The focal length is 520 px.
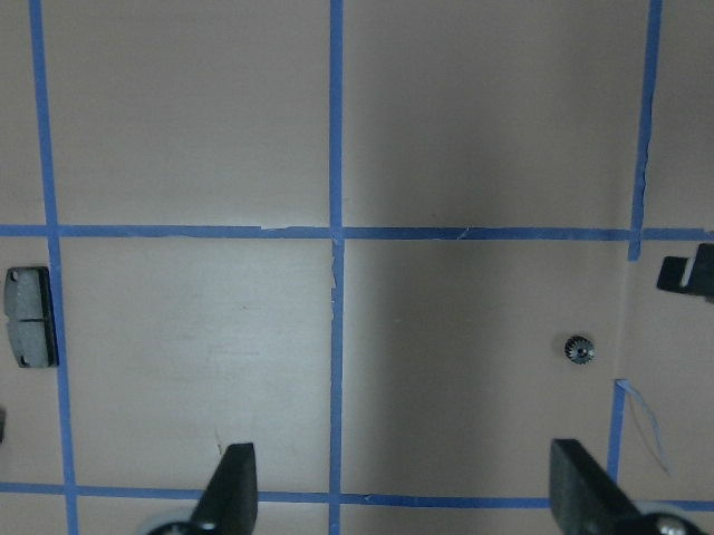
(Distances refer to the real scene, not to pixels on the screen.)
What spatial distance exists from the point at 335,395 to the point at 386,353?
5.8cm

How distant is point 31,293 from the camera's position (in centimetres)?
43.3

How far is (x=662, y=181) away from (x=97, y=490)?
1.827 feet

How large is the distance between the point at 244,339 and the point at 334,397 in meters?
0.092

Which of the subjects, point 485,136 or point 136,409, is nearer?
point 485,136

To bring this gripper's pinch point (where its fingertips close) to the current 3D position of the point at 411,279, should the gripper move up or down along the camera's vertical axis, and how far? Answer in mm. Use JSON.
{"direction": "up", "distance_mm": 49}

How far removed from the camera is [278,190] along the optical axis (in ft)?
1.392

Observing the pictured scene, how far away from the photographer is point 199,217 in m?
0.430

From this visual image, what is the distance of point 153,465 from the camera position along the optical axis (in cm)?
46.6

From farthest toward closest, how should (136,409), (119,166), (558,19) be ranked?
(136,409) → (119,166) → (558,19)

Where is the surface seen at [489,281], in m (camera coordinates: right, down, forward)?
(0.107, 0.010, 0.430)

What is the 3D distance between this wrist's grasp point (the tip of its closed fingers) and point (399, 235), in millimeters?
280

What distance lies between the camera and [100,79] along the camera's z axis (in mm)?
415

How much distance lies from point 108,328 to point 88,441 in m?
0.109

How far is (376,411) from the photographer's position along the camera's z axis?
451 mm

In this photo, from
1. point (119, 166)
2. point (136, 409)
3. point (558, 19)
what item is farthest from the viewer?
point (136, 409)

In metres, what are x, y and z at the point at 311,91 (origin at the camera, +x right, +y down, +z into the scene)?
(-0.038, -0.141, 0.411)

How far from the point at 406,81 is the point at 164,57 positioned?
19.3cm

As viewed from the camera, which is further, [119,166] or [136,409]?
[136,409]

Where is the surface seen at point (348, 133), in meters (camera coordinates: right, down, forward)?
(-0.009, -0.110, 0.415)

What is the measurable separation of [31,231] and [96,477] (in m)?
0.227

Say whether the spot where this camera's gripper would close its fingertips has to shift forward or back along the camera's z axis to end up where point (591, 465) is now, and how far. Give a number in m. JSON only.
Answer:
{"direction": "back", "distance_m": 0.032}

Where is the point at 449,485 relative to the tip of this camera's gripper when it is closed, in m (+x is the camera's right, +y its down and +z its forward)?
(0.067, 0.134, 0.299)

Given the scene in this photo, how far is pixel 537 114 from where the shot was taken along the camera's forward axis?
1.341 feet

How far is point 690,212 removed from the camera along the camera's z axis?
1.365ft

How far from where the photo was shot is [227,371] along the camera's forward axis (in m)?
0.450

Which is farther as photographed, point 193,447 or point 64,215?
point 193,447
